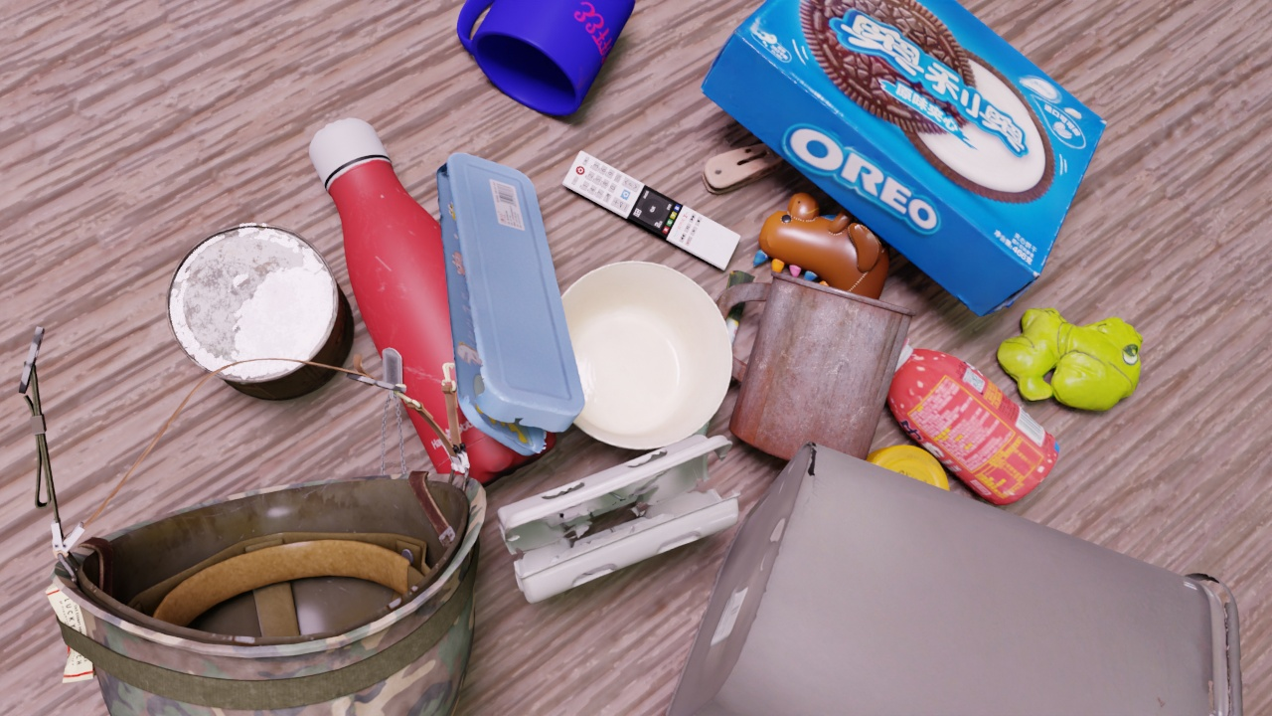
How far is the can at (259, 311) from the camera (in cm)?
53.3
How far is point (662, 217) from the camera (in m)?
0.61
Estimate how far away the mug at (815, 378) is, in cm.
56.8
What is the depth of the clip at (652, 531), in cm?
50.9
